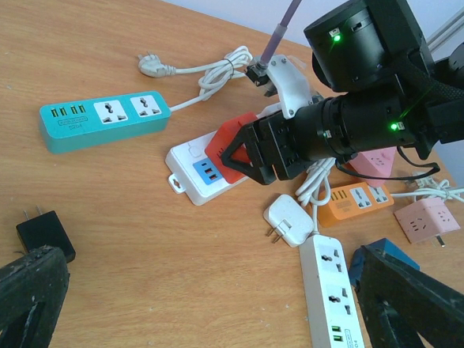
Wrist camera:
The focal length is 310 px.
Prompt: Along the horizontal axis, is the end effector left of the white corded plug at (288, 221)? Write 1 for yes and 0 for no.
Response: 1

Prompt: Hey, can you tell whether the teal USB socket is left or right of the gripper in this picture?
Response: left

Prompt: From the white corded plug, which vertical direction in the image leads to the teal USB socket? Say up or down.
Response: up

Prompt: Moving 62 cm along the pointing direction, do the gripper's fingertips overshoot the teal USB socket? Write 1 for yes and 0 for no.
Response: 1

